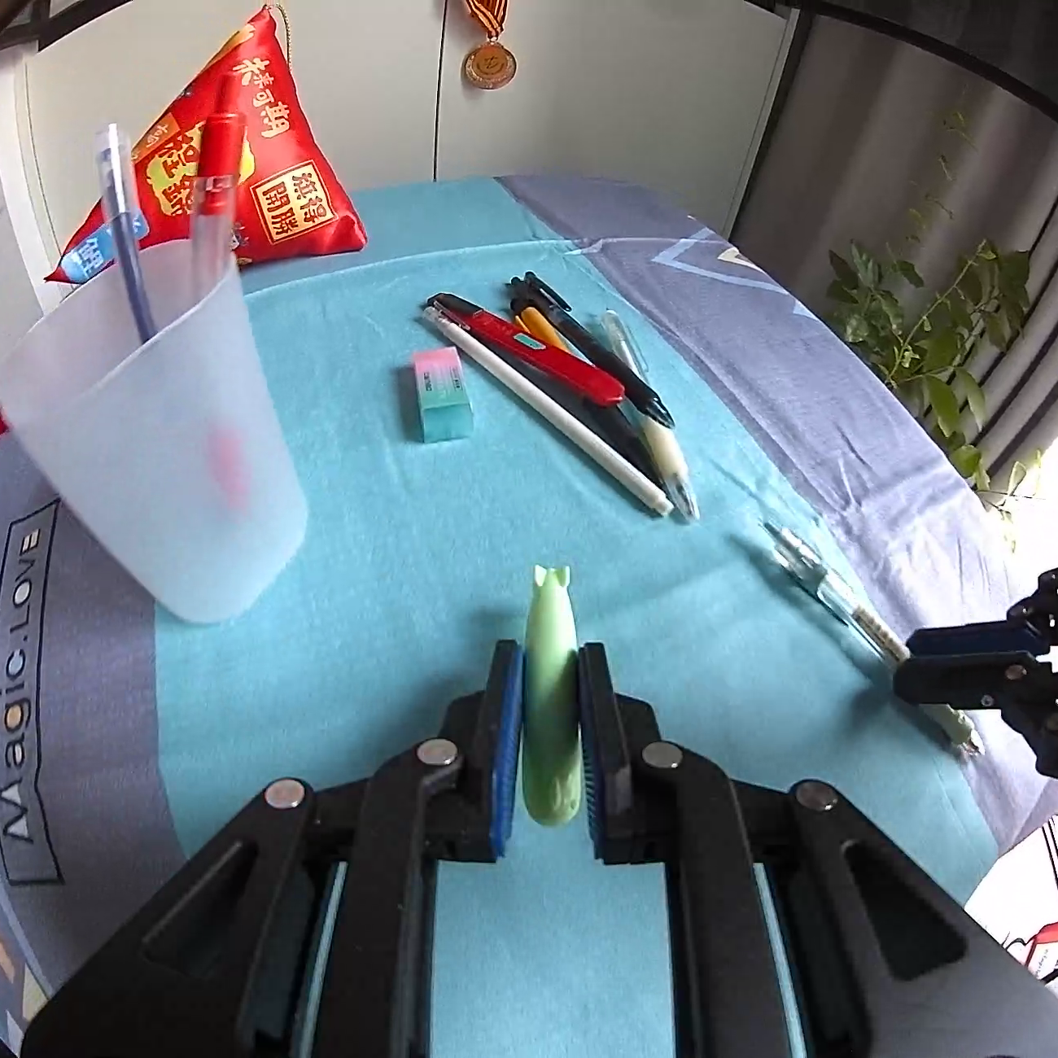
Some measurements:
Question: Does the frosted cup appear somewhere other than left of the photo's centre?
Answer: no

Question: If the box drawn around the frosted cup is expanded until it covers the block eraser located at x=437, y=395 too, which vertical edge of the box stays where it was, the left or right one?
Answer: left

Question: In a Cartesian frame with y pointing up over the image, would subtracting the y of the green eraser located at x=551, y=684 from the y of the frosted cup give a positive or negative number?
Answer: positive

